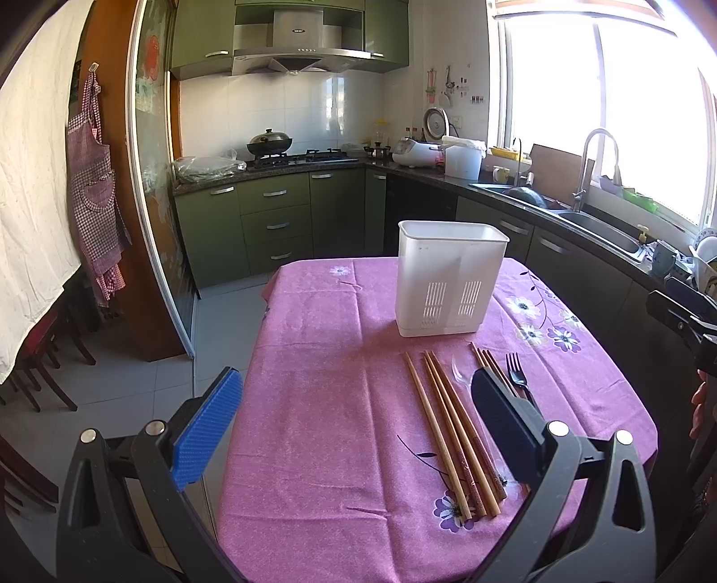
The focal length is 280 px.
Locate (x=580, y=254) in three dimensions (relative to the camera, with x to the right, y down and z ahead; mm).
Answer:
(693, -122, 635)

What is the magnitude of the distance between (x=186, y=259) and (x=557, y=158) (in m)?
2.303

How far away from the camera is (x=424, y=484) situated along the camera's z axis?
21.4cm

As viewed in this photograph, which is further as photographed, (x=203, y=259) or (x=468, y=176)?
(x=203, y=259)

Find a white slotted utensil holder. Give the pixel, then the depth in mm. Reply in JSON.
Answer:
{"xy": [450, 278], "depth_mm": 339}

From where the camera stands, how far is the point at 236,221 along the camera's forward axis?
1579mm

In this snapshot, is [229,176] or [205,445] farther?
[229,176]

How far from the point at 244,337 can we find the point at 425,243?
1.353 m

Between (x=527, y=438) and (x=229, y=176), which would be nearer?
(x=527, y=438)

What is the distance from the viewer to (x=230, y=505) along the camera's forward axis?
18.4cm

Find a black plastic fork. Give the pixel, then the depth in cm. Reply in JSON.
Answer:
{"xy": [517, 374], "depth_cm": 31.9}

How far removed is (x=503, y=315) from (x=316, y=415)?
35.5cm

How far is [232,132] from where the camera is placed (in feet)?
5.528

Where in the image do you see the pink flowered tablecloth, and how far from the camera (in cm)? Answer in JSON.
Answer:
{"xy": [323, 403], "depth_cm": 29.9}

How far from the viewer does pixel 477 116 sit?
4.487ft

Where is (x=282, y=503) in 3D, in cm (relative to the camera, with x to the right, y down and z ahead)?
(-6.8, 19.4, 19.4)

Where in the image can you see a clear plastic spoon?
(460, 371)

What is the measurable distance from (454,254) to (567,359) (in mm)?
266

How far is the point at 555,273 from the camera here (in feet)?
2.453

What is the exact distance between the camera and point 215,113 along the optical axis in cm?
154.1

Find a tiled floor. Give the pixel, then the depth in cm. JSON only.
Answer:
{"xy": [134, 385], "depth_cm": 104.4}

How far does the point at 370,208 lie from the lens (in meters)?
1.854
